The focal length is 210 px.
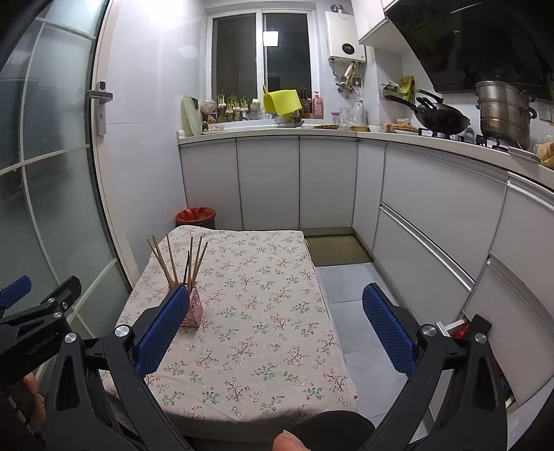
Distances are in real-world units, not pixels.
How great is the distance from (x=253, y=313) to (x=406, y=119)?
68.22 inches

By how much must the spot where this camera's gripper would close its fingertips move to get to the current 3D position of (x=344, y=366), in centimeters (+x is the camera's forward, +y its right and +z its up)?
(23.7, 14.2, -26.0)

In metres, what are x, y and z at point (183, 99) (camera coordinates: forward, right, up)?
(1.216, -0.665, 0.903)

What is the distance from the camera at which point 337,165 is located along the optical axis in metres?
1.356

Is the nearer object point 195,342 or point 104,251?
point 195,342

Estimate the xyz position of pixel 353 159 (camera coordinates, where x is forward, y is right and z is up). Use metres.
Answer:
(1.335, 0.520, 0.456)

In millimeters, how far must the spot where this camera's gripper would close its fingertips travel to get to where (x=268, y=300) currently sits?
491

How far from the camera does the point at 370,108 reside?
1.498m

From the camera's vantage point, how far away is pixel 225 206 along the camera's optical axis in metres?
1.459

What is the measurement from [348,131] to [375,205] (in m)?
0.518

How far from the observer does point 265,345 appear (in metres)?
0.442

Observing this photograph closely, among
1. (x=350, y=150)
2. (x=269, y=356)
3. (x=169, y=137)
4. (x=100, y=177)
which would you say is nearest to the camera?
(x=269, y=356)

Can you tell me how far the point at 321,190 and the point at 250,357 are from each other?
3.960 ft

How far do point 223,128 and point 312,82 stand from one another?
953 mm

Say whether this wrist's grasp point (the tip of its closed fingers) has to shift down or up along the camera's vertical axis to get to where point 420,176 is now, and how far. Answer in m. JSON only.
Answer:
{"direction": "up", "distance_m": 0.232}

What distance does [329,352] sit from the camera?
40.4 centimetres

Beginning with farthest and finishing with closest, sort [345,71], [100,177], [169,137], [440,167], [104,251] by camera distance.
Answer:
[345,71]
[169,137]
[440,167]
[104,251]
[100,177]

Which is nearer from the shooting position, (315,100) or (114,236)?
(114,236)

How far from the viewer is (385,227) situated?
1.019 meters

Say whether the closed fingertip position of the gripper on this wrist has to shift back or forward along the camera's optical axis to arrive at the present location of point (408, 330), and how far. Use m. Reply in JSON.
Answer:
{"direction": "back", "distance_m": 0.057}

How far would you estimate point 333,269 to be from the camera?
121.8 centimetres

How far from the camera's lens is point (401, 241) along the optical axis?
34.09 inches

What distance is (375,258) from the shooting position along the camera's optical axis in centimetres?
115.5

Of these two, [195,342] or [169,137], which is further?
[169,137]

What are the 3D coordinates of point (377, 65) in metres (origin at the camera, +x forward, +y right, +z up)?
(1.217, 0.819, 1.310)

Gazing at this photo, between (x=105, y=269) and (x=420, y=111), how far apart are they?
142.4 cm

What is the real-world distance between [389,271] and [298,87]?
1754 millimetres
